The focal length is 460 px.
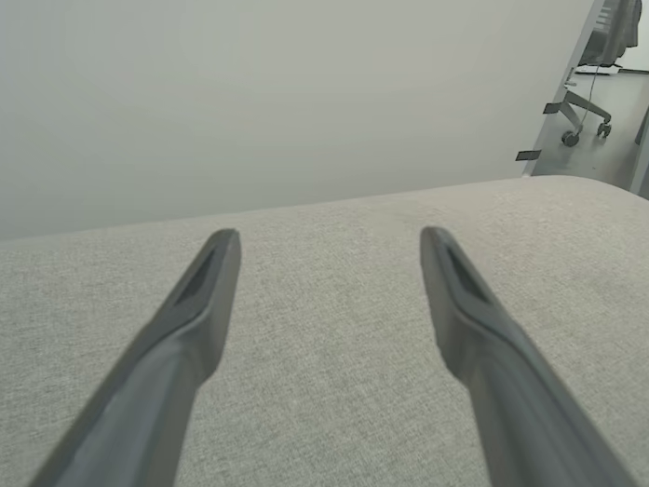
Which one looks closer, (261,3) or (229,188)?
(261,3)

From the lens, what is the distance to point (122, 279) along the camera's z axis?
27.5 cm

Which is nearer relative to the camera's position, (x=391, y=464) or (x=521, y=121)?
(x=391, y=464)

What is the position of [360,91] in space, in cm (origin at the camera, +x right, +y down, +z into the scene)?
(5.0, -21.0, 61.5)

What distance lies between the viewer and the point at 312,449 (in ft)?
0.656

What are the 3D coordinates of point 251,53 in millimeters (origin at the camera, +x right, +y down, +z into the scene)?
(-86, -225, 519)

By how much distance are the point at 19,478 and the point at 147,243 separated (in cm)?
17.3

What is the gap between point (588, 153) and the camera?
6.116 ft

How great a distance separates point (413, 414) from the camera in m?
0.223

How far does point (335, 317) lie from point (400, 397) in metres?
0.061

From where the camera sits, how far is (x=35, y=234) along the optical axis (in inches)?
20.74

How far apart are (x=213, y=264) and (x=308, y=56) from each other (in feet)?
1.701

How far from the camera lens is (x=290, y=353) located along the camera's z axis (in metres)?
0.242

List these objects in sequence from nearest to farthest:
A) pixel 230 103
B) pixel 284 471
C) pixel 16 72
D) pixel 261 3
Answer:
pixel 284 471 → pixel 16 72 → pixel 261 3 → pixel 230 103

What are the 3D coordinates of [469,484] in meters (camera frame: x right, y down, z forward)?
(0.061, 0.102, 0.199)

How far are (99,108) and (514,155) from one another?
70.1 cm

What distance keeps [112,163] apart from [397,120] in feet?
1.310

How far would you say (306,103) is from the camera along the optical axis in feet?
1.931

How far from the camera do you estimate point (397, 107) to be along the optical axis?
0.658m

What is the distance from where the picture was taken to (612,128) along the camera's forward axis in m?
2.093

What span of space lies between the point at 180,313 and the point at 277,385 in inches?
6.03

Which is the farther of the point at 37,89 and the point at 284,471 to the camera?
the point at 37,89

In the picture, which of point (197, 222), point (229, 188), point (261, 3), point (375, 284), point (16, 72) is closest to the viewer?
point (375, 284)
